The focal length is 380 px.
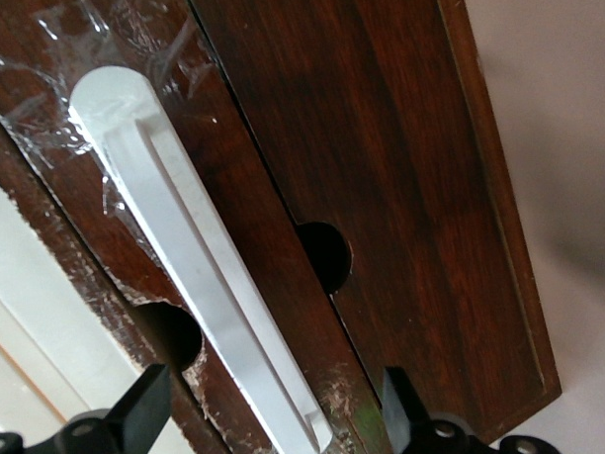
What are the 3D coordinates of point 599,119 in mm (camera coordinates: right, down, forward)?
(117, -42, 151)

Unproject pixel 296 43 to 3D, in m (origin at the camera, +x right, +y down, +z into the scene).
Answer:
(-0.003, -0.082, 0.171)

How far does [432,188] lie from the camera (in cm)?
20.9

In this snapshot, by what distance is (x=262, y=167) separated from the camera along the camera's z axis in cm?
17.9

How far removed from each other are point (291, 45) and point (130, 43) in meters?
0.066

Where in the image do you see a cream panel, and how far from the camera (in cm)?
(22, 324), 16.6 cm

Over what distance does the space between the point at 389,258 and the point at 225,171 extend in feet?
0.329

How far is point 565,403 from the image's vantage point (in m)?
0.270

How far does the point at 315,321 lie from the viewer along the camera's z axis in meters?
0.206

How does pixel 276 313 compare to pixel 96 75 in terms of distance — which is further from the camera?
pixel 276 313

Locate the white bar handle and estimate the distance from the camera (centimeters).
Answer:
[180, 245], 15.4 centimeters

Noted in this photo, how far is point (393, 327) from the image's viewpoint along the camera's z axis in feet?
0.726

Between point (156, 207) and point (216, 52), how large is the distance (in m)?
0.070

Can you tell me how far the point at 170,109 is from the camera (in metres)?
0.160

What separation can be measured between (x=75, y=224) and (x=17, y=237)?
23 mm

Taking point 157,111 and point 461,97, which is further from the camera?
point 461,97

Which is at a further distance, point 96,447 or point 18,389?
point 18,389

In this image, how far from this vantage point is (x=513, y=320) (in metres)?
0.245

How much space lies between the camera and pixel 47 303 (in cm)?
16.6
